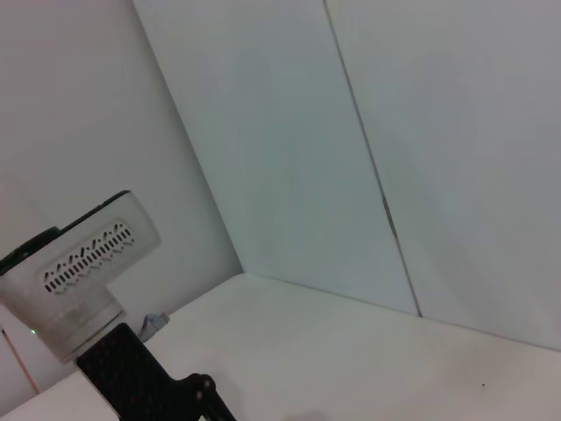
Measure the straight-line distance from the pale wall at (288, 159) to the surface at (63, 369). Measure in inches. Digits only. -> 19.8
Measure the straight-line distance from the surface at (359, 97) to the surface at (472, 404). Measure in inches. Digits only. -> 11.7
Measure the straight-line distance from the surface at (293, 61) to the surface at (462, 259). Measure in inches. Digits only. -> 10.7
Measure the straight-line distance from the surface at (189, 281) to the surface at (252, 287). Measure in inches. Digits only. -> 5.1
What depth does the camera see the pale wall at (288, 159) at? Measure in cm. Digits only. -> 66.6
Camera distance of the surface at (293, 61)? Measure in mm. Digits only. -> 575
